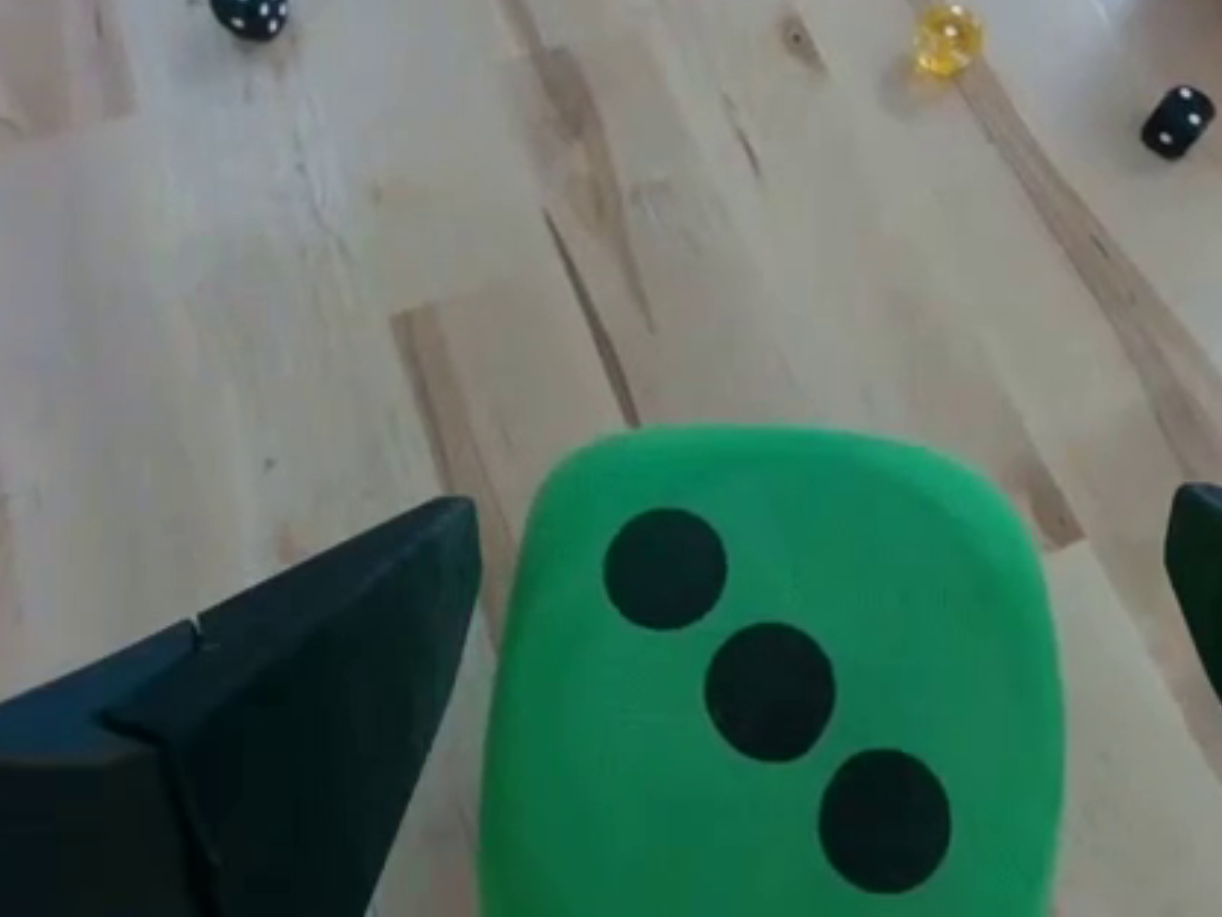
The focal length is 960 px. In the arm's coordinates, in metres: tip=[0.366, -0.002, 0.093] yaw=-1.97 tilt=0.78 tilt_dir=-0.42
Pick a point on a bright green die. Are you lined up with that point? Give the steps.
Bright green die: at (776, 727)
Spot straight below the gripper: (829, 592)
Error right in the image ~ -0.007 m
Error up in the image ~ -0.017 m
Image right, in the arm's axes = (cos(yaw), sin(yaw)) = (cos(-1.97), sin(-1.97)) = (-0.389, -0.921)
Image up, in the arm's axes = (-sin(yaw), cos(yaw)) = (0.921, -0.389)
Move = error right * image right + error up * image up = -0.007 * (-0.389, -0.921) + (-0.017) * (0.921, -0.389) = (-0.013, 0.013) m
New position = tip + move = (0.366, -0.002) + (-0.013, 0.013) = (0.353, 0.011) m
Distance to move = sqrt((-0.013)**2 + 0.013**2) = 0.018 m
Lined up (within 0.02 m)? 0.018 < 0.02, so yes
